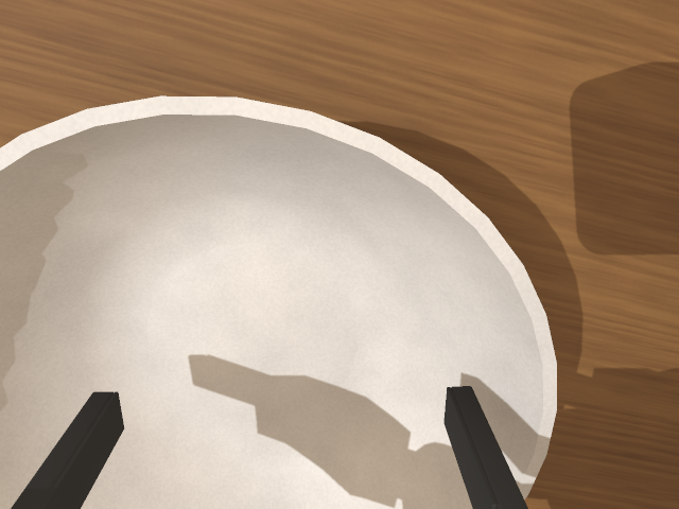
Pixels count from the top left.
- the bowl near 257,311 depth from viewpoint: 14.5 centimeters
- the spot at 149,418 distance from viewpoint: 15.7 centimeters
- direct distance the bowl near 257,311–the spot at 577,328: 9.5 centimeters
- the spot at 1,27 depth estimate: 11.9 centimeters
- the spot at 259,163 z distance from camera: 11.3 centimeters
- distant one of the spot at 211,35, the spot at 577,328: the spot at 577,328
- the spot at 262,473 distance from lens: 16.3 centimeters
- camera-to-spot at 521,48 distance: 12.2 centimeters
